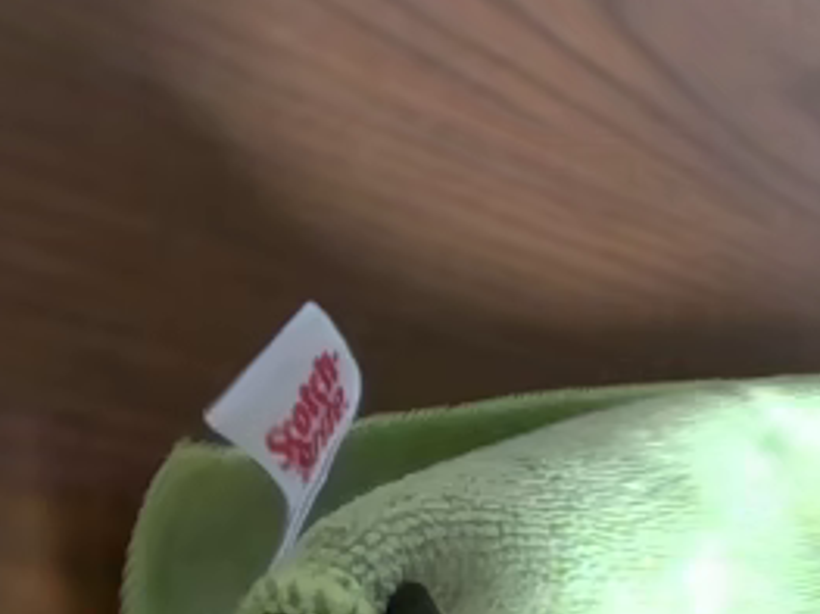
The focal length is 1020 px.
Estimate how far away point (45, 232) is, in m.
0.177
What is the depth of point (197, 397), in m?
0.186
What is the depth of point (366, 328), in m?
0.214
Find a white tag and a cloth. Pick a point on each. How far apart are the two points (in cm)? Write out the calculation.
White tag: at (288, 409), depth ~ 19.4 cm
Cloth: at (752, 568), depth ~ 18.8 cm
Offset across the image ~ 9.1 cm
Depth offset = 19.4 - 18.8 = 0.6 cm
Total distance = sqrt(offset across the image**2 + depth offset**2) = sqrt(9.1**2 + 0.6**2) = 9.1 cm
